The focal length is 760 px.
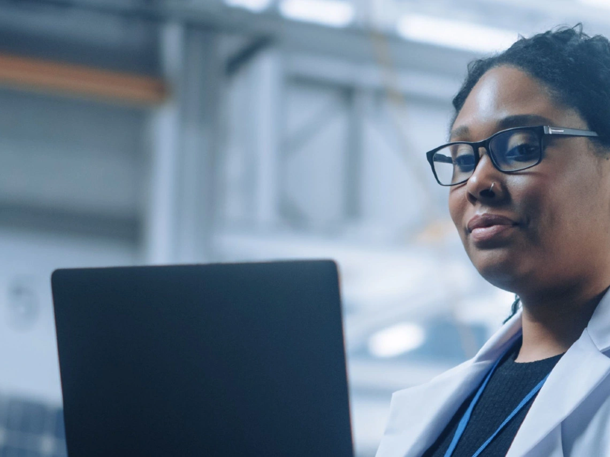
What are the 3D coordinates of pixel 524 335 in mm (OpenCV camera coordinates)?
(329, 160, 1138)

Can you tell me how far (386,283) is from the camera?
14.8ft

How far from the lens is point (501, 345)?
1199 mm

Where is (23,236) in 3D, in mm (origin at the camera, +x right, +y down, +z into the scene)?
(-1344, 38, 3594)

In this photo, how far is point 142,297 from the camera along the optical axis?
0.86 m

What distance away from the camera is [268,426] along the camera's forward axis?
803mm

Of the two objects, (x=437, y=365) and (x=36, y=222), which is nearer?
(x=36, y=222)

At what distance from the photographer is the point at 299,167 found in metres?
4.40

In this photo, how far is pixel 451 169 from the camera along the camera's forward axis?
1.15 meters

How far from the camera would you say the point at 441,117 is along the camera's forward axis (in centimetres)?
482

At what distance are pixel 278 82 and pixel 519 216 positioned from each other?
308cm

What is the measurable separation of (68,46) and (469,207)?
2925 millimetres

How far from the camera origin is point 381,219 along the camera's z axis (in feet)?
15.2

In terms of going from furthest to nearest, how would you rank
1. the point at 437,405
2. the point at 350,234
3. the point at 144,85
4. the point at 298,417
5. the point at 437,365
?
the point at 437,365 > the point at 350,234 > the point at 144,85 > the point at 437,405 > the point at 298,417

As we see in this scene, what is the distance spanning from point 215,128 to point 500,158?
8.32ft

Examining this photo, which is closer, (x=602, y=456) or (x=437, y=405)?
(x=602, y=456)

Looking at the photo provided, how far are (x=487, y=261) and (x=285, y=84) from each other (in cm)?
324

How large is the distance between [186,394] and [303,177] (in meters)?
3.61

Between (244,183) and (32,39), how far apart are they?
126cm

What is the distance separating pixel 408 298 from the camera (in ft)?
13.5

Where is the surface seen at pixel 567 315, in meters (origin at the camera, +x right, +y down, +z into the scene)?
(0.36, 0.12, 1.04)

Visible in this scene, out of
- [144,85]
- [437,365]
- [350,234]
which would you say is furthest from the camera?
[437,365]

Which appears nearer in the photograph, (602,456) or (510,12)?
(602,456)
